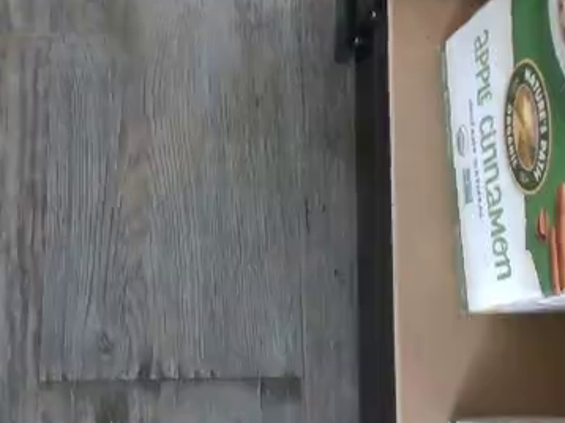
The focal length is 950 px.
(1) how far is it pixel column 168, row 228 to pixel column 32, row 254
Measure in cm. Round it.
Solution: 7
(2) In the actual world, pixel column 5, row 43 is how far from pixel column 403, row 63? Measure in cm. Round it.
Solution: 21
(3) How far away from the viewer does pixel column 168, row 228 sit? Measure in cm. Round it.
Solution: 49
(4) What's the depth of pixel column 27, row 351 in this frame? Measure in cm. Round it.
Solution: 47
(5) What distance is pixel column 119, row 13 from the camera at? Measure in cm. Round it.
Solution: 51
(6) what is distance of pixel column 111, row 360 to the camera
Measure in cm. Round it.
Solution: 47
